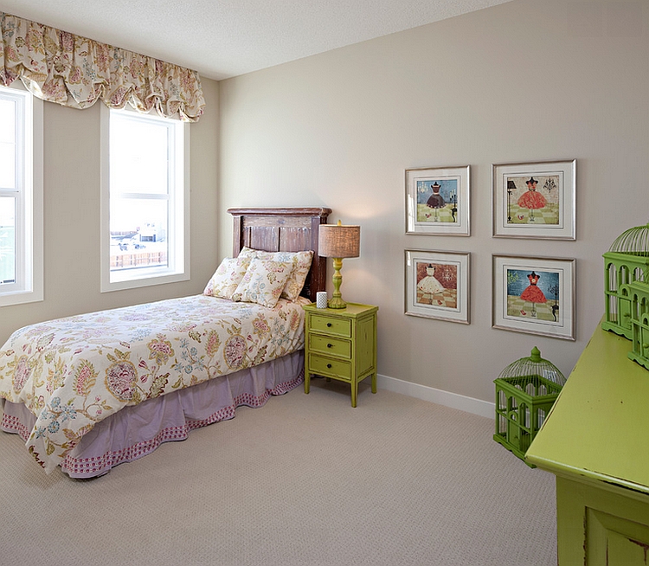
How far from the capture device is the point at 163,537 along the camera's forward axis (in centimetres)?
204

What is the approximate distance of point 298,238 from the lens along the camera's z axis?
13.6 feet

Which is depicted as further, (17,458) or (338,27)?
(338,27)

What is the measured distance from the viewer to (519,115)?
303 centimetres

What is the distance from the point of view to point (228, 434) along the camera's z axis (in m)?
3.01

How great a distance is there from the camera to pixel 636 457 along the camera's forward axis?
843 millimetres

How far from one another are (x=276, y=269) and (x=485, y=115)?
189 cm

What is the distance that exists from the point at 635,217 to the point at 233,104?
3.57 meters

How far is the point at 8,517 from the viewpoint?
214 cm

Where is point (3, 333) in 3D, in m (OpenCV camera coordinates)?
(-2.29, 0.36, 3.40)

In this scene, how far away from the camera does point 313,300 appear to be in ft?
13.4

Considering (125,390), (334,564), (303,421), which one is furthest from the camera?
(303,421)

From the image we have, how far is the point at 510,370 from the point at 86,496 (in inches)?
100

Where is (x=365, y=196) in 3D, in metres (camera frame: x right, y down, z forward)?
(0.33, -0.69, 3.80)

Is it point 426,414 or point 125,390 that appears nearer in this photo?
point 125,390

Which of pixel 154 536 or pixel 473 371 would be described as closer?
pixel 154 536

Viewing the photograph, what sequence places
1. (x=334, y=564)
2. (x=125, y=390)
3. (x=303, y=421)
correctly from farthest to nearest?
(x=303, y=421) → (x=125, y=390) → (x=334, y=564)

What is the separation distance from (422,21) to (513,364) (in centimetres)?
241

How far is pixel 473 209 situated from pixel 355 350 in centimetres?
128

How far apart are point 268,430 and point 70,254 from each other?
213cm

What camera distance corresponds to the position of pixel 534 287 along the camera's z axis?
3029mm

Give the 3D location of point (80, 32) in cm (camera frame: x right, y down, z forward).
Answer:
(-180, -185, 353)

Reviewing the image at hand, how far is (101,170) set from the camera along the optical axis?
154 inches
